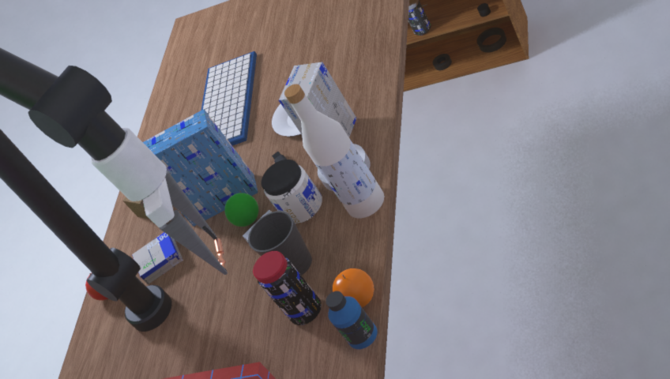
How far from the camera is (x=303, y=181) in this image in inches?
68.47

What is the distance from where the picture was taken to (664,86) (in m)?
2.712

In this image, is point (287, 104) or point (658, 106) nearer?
point (287, 104)

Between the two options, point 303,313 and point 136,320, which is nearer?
point 303,313

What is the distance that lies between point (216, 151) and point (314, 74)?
0.241 meters

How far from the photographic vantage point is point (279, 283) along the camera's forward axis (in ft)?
5.021

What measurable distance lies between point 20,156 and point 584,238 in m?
1.555

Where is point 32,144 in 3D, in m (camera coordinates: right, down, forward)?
(-1.329, -0.196, 4.105)

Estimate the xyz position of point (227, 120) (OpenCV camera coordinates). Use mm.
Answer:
(-241, -155, 2087)

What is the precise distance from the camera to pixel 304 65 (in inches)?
72.02

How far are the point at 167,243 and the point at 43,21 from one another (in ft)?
11.117

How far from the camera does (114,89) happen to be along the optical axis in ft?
13.467

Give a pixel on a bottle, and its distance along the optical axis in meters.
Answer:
[351, 320], 1.478 meters

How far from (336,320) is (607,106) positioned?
5.166 feet

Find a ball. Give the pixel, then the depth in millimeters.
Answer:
(241, 209), 1805 millimeters

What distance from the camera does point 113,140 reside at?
114.0cm

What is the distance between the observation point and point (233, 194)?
1.892 meters

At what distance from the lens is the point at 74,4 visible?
15.943ft

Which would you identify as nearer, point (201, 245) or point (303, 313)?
point (201, 245)
